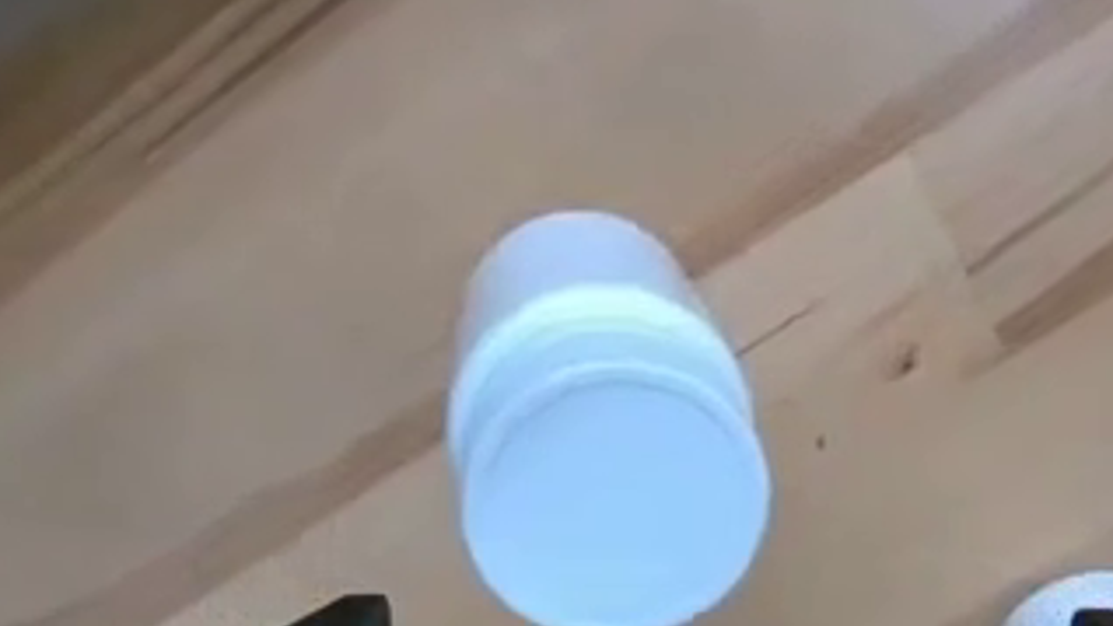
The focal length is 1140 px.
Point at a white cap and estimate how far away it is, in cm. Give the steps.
Pixel: (610, 463)
Opposite edges: (454, 449), (751, 401)
Apparent span = sqrt((751 - 454)**2 + (449 - 401)**2) = 301 px
Real span ~ 3.4 cm
Distance from the camera = focal length * real span / apparent span = 1140 * 3.4 / 301 = 12.9 cm
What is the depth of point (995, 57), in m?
0.182
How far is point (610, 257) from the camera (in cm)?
15.7
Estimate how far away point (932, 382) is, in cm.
20.3
